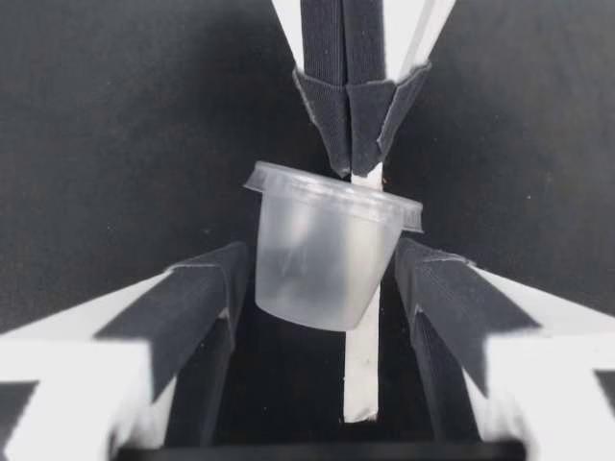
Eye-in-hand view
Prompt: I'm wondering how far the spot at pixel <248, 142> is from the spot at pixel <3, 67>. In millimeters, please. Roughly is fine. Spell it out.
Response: seventy-nine millimetres

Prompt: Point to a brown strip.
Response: no brown strip visible

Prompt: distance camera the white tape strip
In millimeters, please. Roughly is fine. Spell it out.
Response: one hundred sixty-four millimetres

